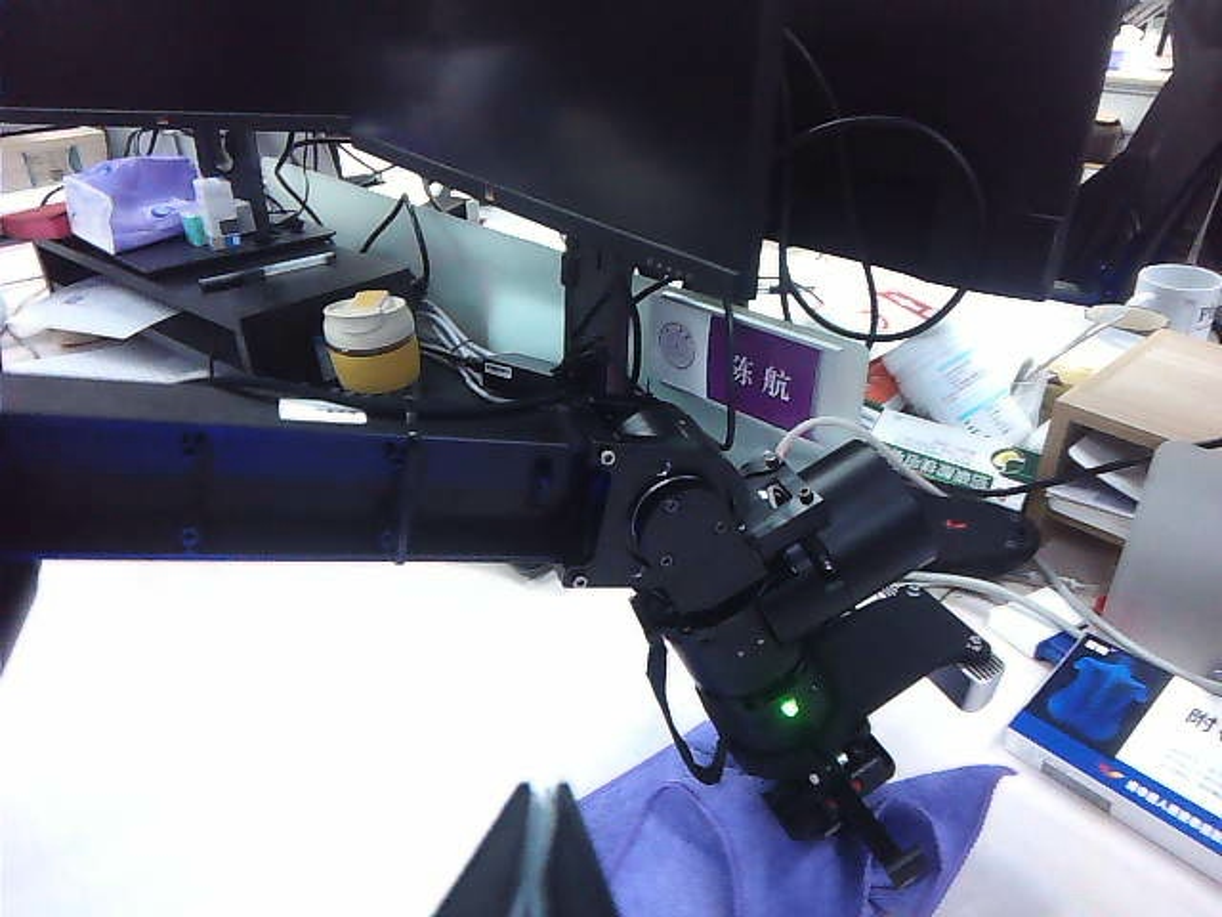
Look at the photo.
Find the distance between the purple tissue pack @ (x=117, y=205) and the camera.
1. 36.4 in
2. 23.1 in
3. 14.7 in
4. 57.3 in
1.
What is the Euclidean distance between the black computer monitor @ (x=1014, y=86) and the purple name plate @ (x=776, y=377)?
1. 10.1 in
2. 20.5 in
1.
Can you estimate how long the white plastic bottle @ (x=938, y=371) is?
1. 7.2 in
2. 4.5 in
2.
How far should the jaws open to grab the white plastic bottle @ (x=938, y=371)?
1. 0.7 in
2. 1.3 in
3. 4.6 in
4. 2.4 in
4.
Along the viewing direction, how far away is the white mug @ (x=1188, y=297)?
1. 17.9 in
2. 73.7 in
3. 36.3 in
3.
